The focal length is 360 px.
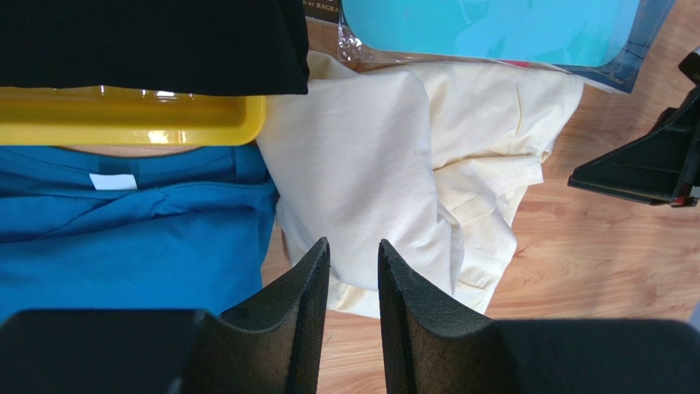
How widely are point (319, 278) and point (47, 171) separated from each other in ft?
0.791

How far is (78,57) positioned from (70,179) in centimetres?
11.9

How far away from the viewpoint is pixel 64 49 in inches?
6.32

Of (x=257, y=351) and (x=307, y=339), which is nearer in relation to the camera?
(x=257, y=351)

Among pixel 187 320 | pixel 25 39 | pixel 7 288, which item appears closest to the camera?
pixel 187 320

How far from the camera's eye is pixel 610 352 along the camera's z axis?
0.031 meters

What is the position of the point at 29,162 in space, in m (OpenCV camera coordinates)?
(-0.217, -0.026, 0.234)

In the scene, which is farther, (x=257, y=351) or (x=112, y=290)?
(x=112, y=290)

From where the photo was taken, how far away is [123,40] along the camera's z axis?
6.36 inches

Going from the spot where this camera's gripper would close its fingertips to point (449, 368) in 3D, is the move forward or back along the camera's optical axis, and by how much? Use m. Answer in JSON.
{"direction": "back", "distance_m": 0.100}

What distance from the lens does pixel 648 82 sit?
1.370ft

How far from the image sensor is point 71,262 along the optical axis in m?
0.235

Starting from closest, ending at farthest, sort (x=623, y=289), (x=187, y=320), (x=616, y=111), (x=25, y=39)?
1. (x=187, y=320)
2. (x=25, y=39)
3. (x=616, y=111)
4. (x=623, y=289)

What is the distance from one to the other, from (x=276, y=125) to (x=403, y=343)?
0.195 metres

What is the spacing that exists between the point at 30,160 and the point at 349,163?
0.698ft

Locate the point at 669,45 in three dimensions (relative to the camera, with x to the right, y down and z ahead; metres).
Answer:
(0.364, -0.180, 0.408)

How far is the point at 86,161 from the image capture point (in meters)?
0.245

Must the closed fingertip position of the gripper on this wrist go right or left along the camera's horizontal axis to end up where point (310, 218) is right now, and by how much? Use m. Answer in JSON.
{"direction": "left", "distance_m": 0.031}

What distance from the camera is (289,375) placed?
6.4 cm

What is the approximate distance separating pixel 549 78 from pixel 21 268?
1.499ft

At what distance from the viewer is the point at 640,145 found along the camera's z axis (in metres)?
0.322

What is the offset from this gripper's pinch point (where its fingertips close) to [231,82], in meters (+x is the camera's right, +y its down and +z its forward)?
(-0.064, -0.080, 0.034)

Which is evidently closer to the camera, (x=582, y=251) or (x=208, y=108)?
(x=208, y=108)

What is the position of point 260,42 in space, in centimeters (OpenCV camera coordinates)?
(-4.7, -7.8, 17.4)

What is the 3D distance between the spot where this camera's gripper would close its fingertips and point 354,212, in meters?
0.098

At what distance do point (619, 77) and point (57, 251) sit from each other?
0.517 metres

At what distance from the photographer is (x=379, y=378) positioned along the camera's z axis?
0.436m
